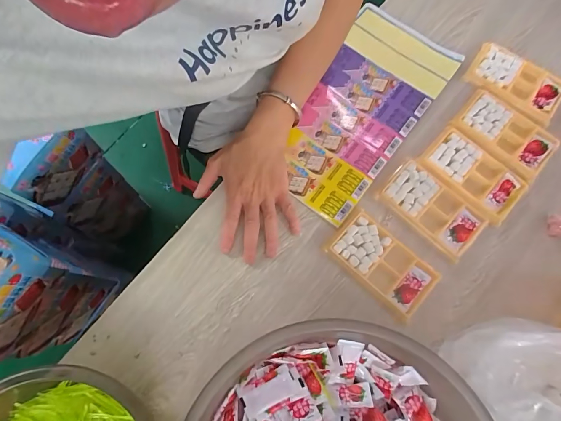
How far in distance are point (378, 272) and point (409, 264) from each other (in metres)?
0.042

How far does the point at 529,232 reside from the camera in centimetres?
44.8

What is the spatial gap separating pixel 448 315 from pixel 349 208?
0.593 ft

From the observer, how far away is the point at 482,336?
1.134 feet

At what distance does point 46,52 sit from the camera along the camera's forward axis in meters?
0.166

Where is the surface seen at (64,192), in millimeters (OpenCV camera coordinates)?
(-452, -37, 630)

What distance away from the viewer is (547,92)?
19.92 inches

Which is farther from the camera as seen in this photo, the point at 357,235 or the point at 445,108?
the point at 445,108

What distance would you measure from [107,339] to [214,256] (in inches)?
6.27

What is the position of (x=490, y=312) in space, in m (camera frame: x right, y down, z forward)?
(0.258, 0.126, 0.404)

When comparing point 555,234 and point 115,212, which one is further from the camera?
point 115,212

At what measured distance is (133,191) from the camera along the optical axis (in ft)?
2.960

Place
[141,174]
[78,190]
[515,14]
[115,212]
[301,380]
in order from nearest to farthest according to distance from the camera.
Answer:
[301,380]
[515,14]
[78,190]
[115,212]
[141,174]

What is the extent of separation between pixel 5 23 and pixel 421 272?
0.435 meters

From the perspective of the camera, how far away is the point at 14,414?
29.5 cm

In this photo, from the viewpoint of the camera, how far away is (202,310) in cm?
37.6

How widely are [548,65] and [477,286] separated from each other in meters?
0.373

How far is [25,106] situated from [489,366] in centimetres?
44.8

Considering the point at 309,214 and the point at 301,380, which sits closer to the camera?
the point at 301,380

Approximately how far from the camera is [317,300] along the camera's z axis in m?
0.397

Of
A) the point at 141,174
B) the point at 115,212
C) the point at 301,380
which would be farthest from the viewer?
the point at 141,174

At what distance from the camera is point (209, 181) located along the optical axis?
42.1 cm

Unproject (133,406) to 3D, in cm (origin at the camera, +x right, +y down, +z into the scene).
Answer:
(-13.9, 18.5, 27.9)
